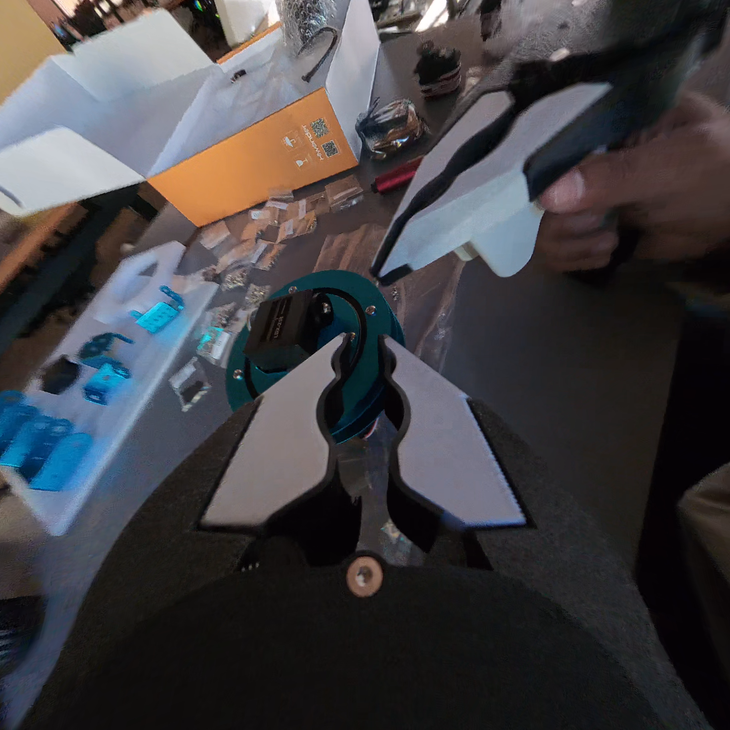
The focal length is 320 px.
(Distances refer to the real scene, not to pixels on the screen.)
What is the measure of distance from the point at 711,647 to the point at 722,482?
0.108m

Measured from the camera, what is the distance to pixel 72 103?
2.083ft

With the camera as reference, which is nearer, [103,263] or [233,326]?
[233,326]

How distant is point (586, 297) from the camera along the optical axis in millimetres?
223

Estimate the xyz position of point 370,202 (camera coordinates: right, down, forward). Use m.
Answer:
(0.007, -0.183, 0.365)

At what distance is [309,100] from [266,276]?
18.8 centimetres

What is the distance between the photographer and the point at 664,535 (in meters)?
0.225

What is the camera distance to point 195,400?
1.099 feet

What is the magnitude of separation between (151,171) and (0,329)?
904mm

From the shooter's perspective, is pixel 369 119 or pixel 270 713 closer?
pixel 270 713

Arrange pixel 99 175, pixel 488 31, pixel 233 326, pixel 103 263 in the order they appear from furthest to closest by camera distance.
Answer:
pixel 103 263
pixel 99 175
pixel 488 31
pixel 233 326

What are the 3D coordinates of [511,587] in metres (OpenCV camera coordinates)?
(0.023, 0.035, 0.050)

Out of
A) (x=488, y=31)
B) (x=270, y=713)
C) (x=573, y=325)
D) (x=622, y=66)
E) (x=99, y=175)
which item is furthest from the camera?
(x=99, y=175)

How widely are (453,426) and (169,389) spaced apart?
1.203 ft

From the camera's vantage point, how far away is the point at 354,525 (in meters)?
0.215

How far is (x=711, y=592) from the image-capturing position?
0.661ft

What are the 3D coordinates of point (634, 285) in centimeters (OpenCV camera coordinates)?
(18.1, -5.4, 21.3)

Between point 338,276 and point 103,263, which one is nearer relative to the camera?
point 338,276

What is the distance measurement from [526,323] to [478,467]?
19.0 cm

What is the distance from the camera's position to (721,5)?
0.345 feet

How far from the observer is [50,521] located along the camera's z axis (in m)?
0.333

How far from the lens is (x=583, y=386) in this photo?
20.0 centimetres

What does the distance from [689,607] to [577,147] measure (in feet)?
0.946
